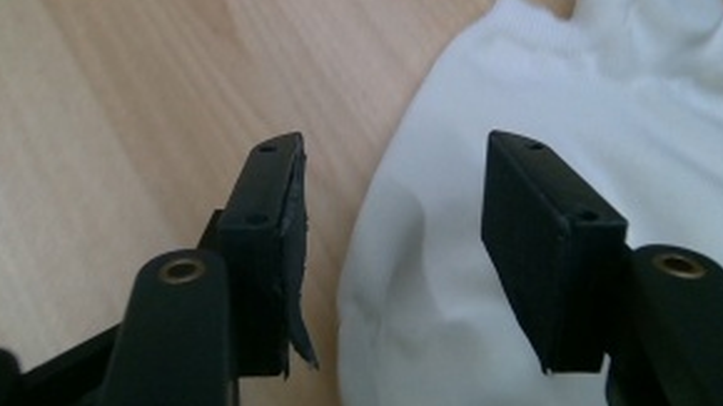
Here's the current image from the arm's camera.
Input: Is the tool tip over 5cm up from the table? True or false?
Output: false
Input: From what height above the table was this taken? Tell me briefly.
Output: The camera is at 12.7cm.
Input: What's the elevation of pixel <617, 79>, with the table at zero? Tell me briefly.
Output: It's 0.0cm up.
